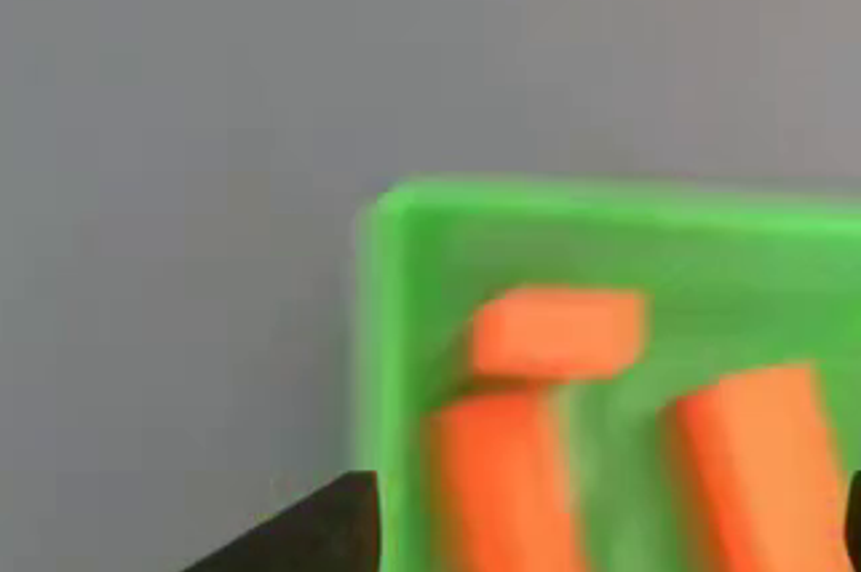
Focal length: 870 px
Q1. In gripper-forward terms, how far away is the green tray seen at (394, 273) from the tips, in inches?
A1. 2.9 in or so.

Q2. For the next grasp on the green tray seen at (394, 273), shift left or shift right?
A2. My answer: left.

